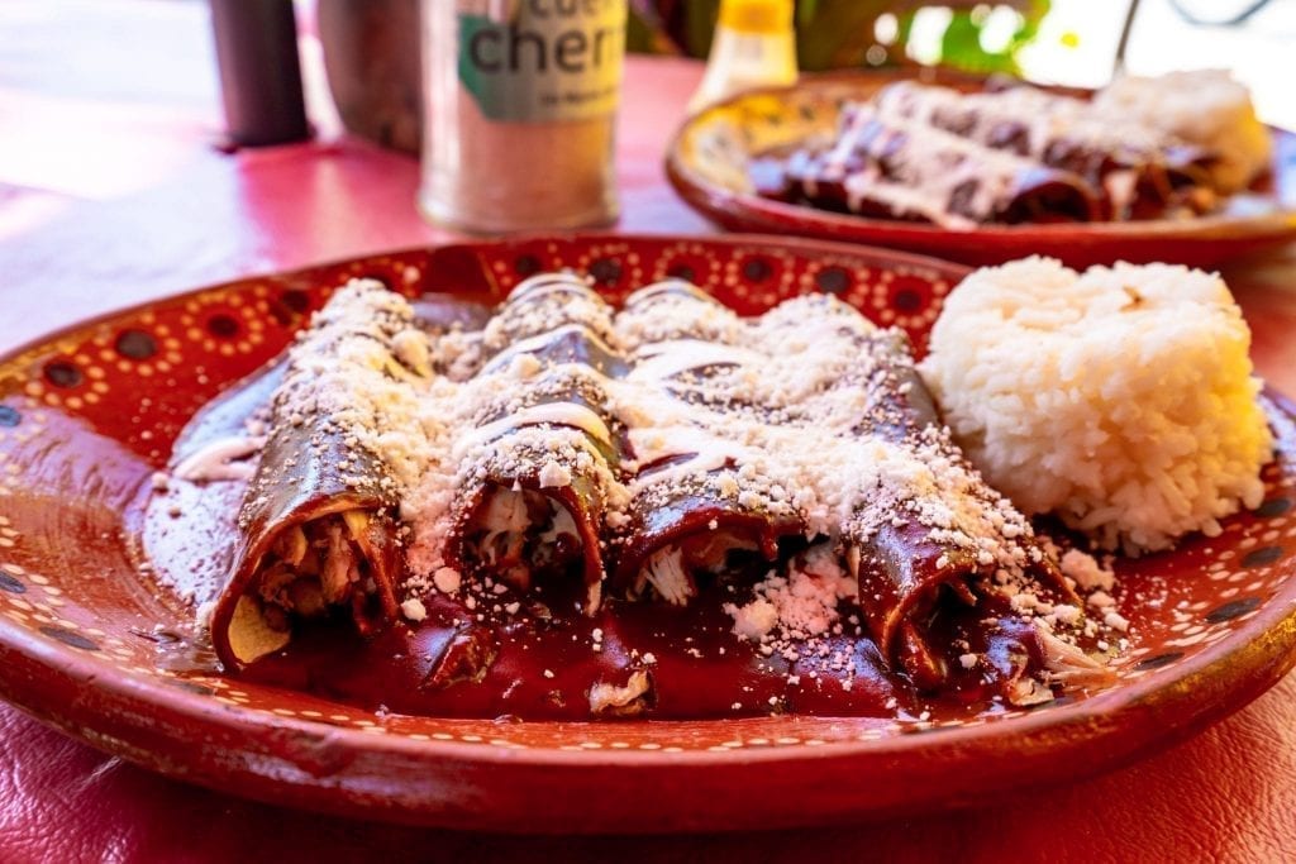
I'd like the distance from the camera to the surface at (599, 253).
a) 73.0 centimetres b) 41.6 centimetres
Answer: b) 41.6 centimetres
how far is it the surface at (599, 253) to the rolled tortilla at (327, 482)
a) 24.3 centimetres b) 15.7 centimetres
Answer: b) 15.7 centimetres
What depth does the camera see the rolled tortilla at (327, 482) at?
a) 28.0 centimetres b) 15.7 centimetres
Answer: a) 28.0 centimetres
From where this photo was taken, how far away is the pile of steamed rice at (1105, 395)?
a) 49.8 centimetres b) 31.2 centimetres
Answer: b) 31.2 centimetres
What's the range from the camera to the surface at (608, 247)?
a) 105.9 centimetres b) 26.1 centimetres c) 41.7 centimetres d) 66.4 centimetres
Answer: c) 41.7 centimetres
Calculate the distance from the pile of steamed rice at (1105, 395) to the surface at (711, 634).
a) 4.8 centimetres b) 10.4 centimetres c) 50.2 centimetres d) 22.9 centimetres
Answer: b) 10.4 centimetres
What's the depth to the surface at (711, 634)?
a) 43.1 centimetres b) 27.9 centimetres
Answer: b) 27.9 centimetres
